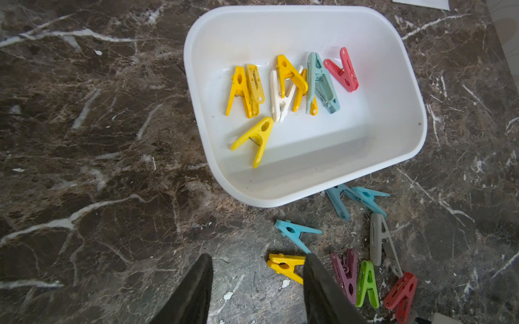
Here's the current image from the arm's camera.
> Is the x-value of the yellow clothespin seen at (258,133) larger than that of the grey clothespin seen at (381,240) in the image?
no
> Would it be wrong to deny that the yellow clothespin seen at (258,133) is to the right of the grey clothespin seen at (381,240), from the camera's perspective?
no
